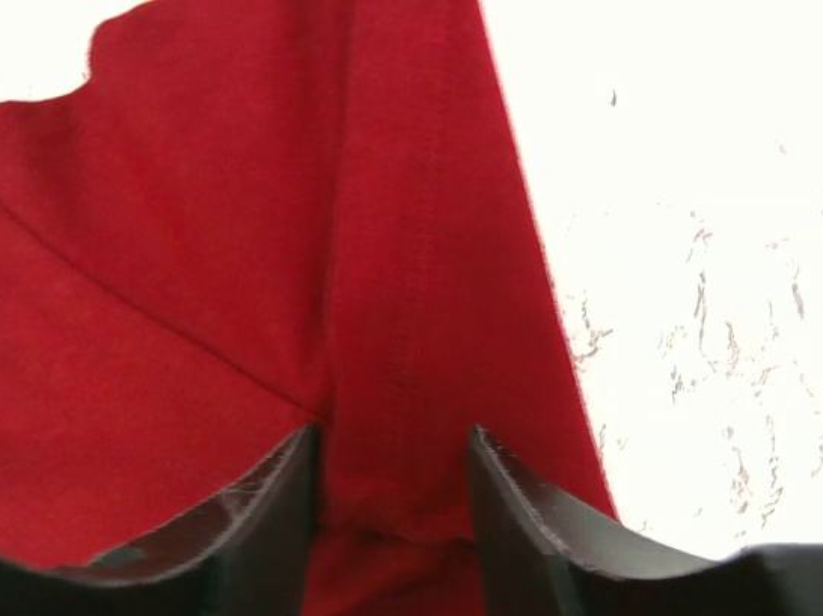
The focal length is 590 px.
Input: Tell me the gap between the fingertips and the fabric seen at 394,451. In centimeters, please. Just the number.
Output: 0.3
